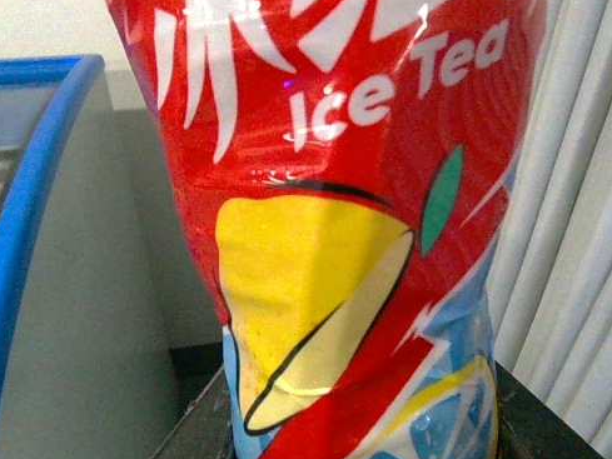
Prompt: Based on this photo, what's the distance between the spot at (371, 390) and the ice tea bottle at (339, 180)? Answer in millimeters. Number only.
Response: 26

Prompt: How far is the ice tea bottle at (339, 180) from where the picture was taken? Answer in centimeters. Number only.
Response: 5.7

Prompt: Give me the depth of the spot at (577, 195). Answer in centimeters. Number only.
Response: 42.5

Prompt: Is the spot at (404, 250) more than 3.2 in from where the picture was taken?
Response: nope

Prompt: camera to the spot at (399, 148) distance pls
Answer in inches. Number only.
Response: 2.3

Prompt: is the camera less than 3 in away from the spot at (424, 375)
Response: yep

